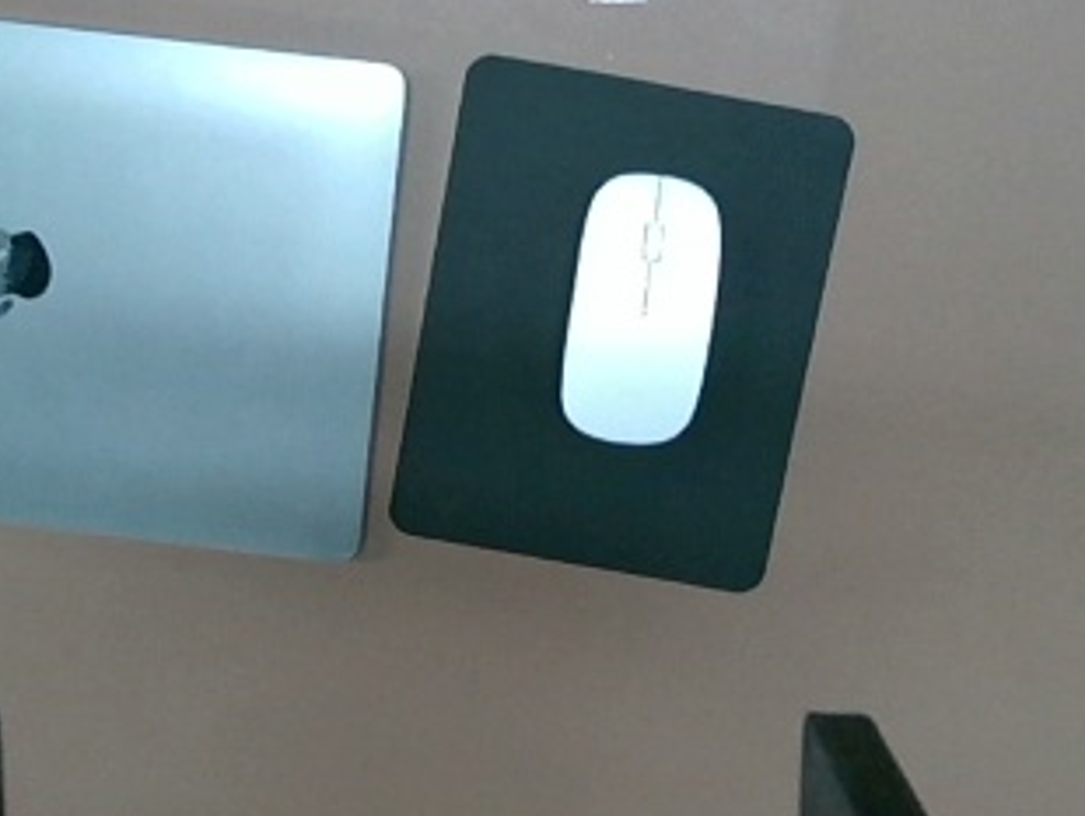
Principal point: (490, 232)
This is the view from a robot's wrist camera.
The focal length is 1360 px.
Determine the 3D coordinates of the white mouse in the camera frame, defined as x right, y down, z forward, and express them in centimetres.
(6.4, 1.9, 56.5)
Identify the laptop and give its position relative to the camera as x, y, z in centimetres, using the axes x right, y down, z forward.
(-20.2, 1.6, 56.0)
